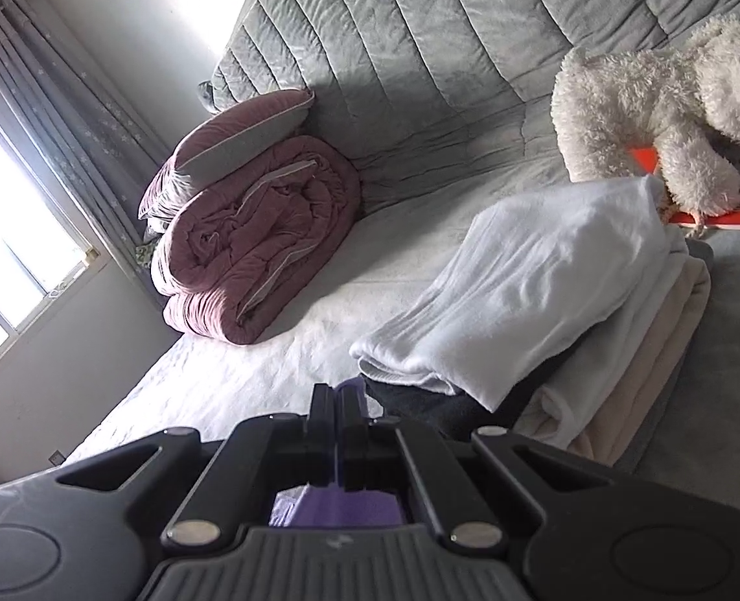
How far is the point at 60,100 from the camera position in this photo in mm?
2068

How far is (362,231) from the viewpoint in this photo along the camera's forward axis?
1086mm

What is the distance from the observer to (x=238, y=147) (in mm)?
1022

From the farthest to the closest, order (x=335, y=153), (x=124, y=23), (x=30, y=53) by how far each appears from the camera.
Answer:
1. (x=30, y=53)
2. (x=124, y=23)
3. (x=335, y=153)

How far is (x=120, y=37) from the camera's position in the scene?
1866mm

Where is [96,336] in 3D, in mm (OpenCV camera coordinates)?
(-1465, 210, 2302)

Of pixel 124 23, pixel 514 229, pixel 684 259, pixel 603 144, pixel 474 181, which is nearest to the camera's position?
pixel 684 259

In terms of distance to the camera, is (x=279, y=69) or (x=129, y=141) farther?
(x=129, y=141)

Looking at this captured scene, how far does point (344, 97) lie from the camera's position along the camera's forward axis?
1.04 meters

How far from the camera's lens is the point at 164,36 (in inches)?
64.17

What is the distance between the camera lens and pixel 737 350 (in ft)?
0.86

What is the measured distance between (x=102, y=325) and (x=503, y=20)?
242.7 centimetres

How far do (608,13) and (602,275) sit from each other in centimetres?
49.5

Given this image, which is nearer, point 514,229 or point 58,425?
point 514,229

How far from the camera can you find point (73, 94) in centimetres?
212.7

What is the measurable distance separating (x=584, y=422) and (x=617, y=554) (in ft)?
0.68

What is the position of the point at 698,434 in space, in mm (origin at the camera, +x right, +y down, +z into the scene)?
(212, 87, 248)

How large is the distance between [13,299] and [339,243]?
7.289 ft

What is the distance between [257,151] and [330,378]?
658 mm

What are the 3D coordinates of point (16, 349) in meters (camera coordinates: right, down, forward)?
(-1.898, 0.292, 2.091)

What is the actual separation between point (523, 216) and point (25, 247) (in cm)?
284.0

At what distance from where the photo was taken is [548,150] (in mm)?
680

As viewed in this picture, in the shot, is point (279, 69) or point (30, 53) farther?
point (30, 53)
